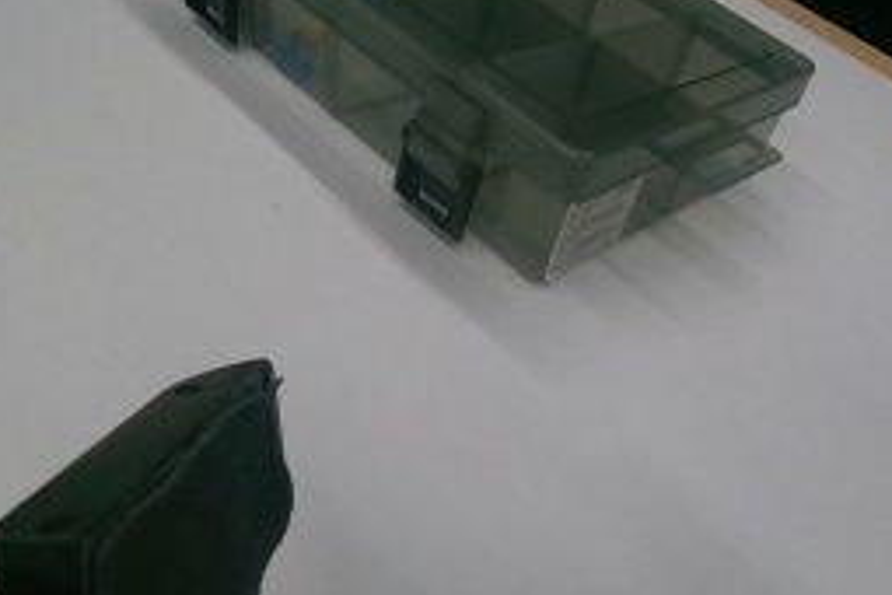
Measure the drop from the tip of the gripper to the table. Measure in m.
0.062
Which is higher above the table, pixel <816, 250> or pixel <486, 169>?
pixel <486, 169>
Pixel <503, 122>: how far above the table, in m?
0.043
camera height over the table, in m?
0.144
